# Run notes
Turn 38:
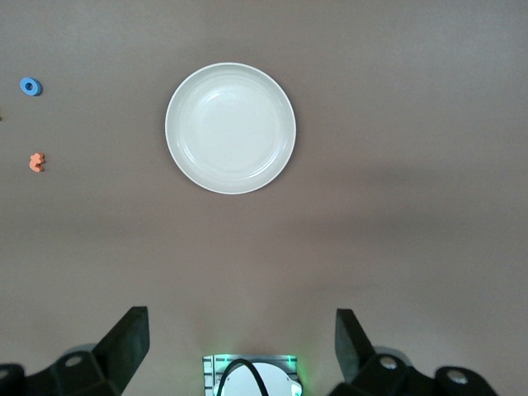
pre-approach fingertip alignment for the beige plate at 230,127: Left: 4.2 centimeters; up: 13.3 centimeters.
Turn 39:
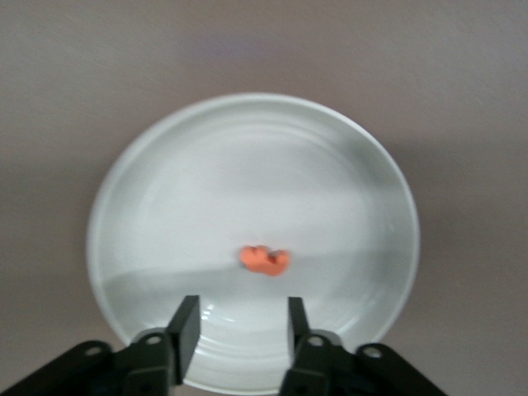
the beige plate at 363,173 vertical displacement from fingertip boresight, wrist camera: Up: 7.1 centimeters.
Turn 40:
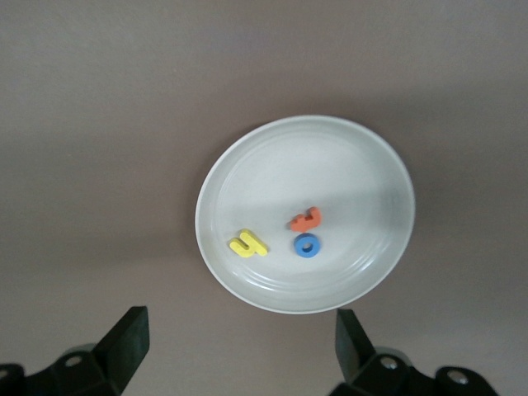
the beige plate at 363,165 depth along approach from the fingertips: 13.2 centimeters.
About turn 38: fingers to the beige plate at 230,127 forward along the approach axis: 35.8 centimeters.
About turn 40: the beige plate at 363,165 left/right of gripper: Right.
